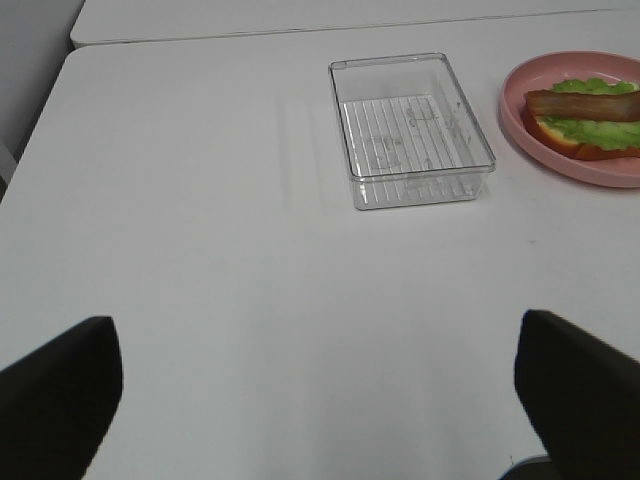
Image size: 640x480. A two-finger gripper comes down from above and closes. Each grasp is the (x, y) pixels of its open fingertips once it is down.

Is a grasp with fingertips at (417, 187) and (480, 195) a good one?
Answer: No

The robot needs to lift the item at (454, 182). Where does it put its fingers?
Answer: [[435, 133], [486, 129]]

